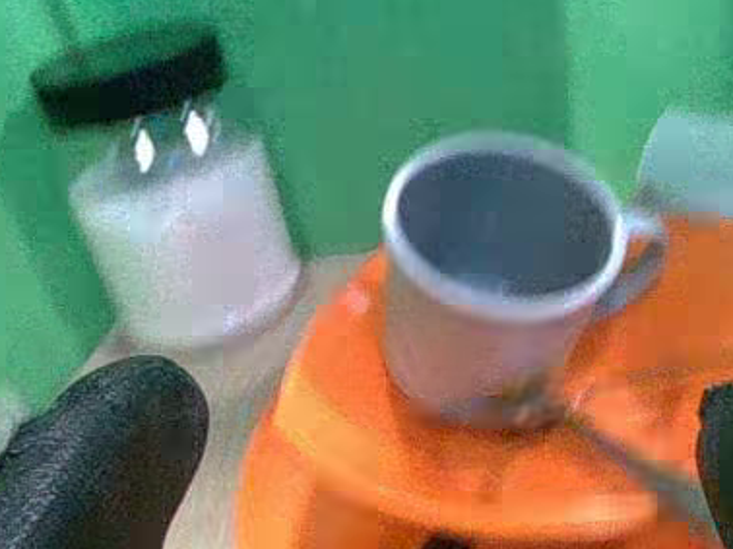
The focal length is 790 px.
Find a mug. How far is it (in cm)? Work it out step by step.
Position in the image: (505, 233)
Opposite edges: (386, 360), (589, 165)
Apparent size = sqrt((589 - 386)^2 + (360 - 165)^2) = 281 px
Real size: about 10.3 cm
Depth = focal length * real size / apparent size = 790 * 10.3 / 281 = 29.0 cm
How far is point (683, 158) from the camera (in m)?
0.34
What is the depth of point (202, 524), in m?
0.32
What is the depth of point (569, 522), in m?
0.21
